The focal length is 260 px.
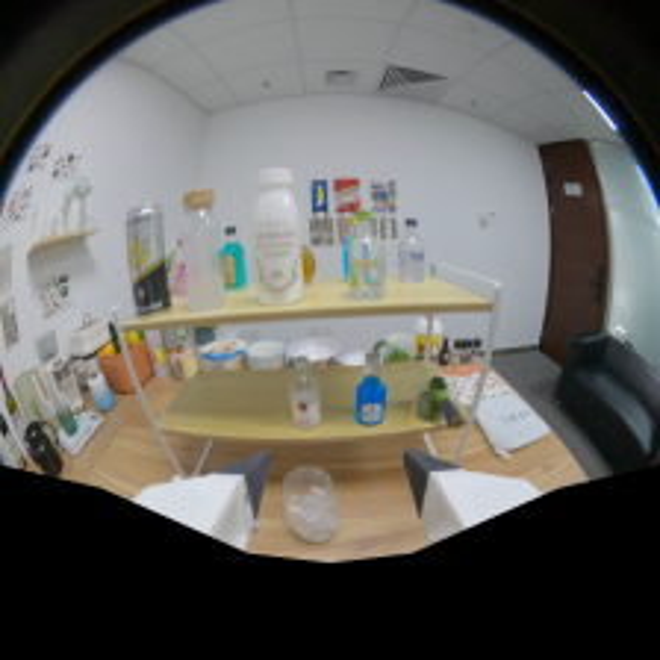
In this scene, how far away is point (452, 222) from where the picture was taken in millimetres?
1913

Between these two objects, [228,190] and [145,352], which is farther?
[228,190]

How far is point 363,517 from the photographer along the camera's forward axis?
33.0 centimetres

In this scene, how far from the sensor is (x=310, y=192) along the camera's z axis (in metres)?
1.821

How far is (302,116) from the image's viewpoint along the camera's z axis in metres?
1.569

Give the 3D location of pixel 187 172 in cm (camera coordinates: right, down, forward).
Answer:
(-110.6, -123.5, 146.4)

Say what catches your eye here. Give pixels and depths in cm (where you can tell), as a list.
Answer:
- wooden table (375, 517): 32.7 cm
- small blue bottle (234, 260): 35.8 cm
- tall white bottle (275, 237): 24.1 cm
- red label (304, 399): 31.2 cm
- orange cap (198, 198): 23.0 cm
- orange pot (137, 369)

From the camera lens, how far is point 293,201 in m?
0.246

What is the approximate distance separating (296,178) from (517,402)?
203.0 cm

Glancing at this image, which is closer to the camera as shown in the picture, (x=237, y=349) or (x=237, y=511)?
(x=237, y=511)

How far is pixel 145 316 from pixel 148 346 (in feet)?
1.990

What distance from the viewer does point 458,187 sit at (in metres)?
1.796

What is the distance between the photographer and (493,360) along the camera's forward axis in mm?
2259

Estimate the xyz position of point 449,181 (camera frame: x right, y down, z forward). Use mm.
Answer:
(1037, -1314, 1780)

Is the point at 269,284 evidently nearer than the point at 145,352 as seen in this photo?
Yes

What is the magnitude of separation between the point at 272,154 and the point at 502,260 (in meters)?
2.295

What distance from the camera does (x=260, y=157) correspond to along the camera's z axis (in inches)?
66.70

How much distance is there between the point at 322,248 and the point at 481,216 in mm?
1506
